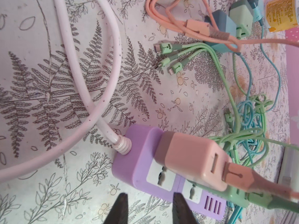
In the gripper's frame, the pink plug at column 192, row 157 sits relative to its pointing line, up or down, at 0.4 centimeters up.
The straight-line distance between the gripper tips and the purple power strip at column 138, row 163 is 4.1 centimeters.
With respect to the gripper tips, the lateral displacement of the pink plug at column 192, row 157 is 2.9 centimeters right.
Looking down the gripper's axis, the fingertips are behind the pink plug at column 192, row 157 by 2.7 centimeters.
